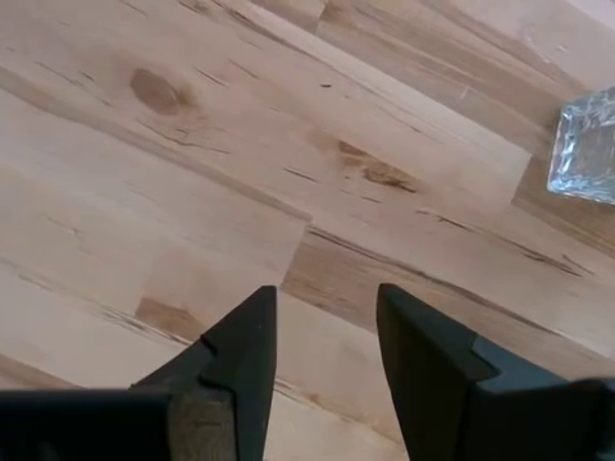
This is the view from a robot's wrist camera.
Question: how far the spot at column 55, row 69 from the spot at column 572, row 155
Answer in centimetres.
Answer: 27.7 cm

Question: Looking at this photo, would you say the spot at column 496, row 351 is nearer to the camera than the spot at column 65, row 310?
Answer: Yep

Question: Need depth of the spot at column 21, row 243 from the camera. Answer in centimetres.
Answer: 20.2 cm

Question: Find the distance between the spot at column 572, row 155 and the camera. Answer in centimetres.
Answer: 23.4 cm

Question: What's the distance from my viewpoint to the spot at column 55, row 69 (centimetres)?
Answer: 20.2 cm

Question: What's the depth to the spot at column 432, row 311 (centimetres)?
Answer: 8.7 cm

